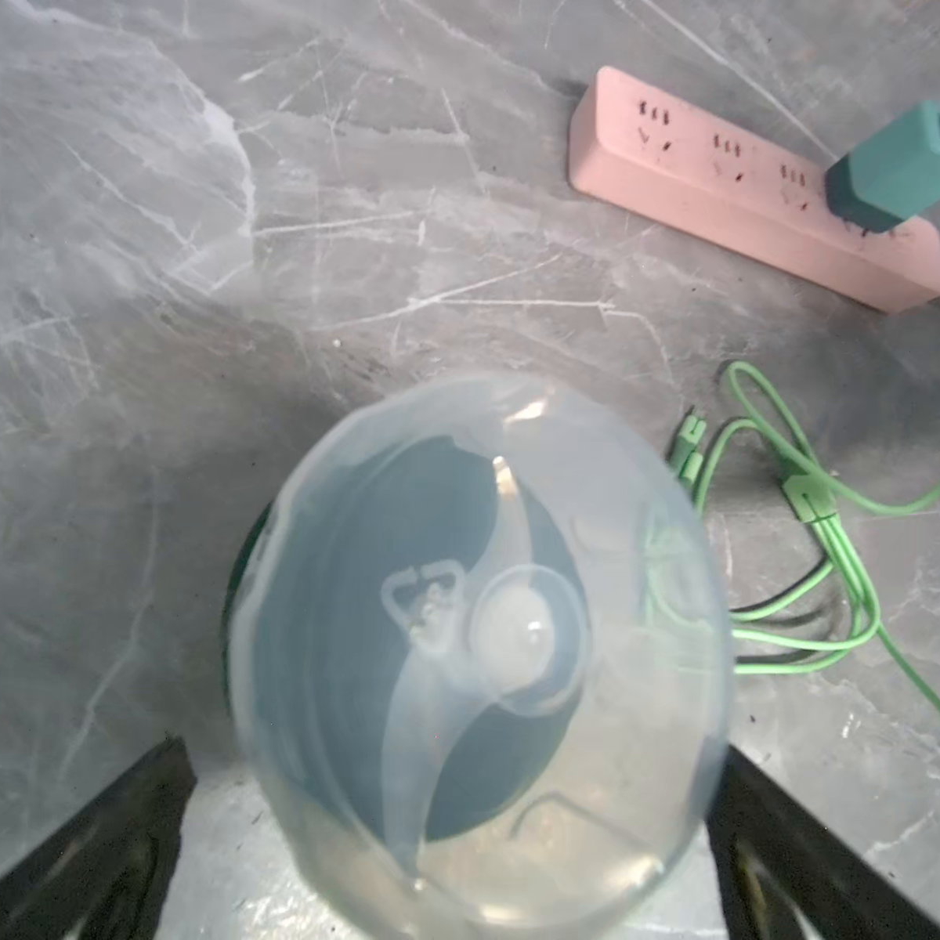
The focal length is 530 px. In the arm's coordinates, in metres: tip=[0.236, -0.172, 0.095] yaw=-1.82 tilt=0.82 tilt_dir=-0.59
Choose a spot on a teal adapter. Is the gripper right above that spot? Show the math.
Teal adapter: at (898, 171)
Where the gripper would land: (363, 712)
Error right in the image ≈ 0.228 m
Error up in the image ≈ 0.217 m
Image right, in the arm's axes = (cos(yaw), sin(yaw)) = (cos(-1.82), sin(-1.82)) = (-0.247, -0.969)
Image up, in the arm's axes = (-sin(yaw), cos(yaw)) = (0.969, -0.247)
Move = error right · image right + error up · image up = 0.228 · (-0.247, -0.969) + 0.217 · (0.969, -0.247) = (0.154, -0.275) m
Goal = tip + move = (0.236, -0.172) + (0.154, -0.275) = (0.390, -0.447) m
Distance to move = √(0.154² + (-0.275)²) = 0.315 m
Lined up (within 0.02 m)? 0.315 ≥ 0.02, so no
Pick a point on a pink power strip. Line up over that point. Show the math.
Pink power strip: at (751, 189)
Where the gripper would land: (363, 712)
Error right in the image ≈ 0.172 m
Error up in the image ≈ 0.218 m
Image right, in the arm's axes = (cos(yaw), sin(yaw)) = (cos(-1.82), sin(-1.82)) = (-0.247, -0.969)
Image up, in the arm's axes = (-sin(yaw), cos(yaw)) = (0.969, -0.247)
Move = error right · image right + error up · image up = 0.172 · (-0.247, -0.969) + 0.218 · (0.969, -0.247) = (0.169, -0.221) m
Goal = tip + move = (0.236, -0.172) + (0.169, -0.221) = (0.405, -0.393) m
Distance to move = √(0.169² + (-0.221)²) = 0.278 m
Lined up before the move (within 0.02 m)? 0.278 ≥ 0.02, so no
